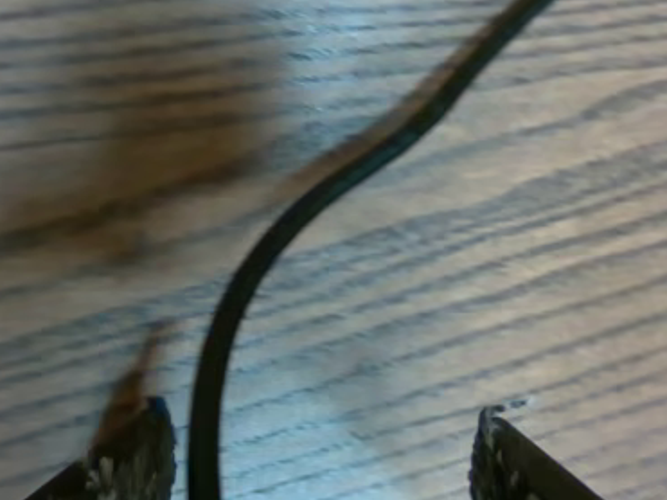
[INFO] point (538, 493) range from camera: 67mm.
[INFO] closer to camera (point (524, 274) vs point (302, 81)): Point (302, 81).
[INFO] further back: point (443, 8) or point (146, 448): Point (443, 8).
[INFO] depth to point (256, 60): 113mm.
[INFO] point (486, 65) distance from viewpoint: 121mm.
[INFO] straight-line distance point (256, 60) to point (538, 493): 88mm.
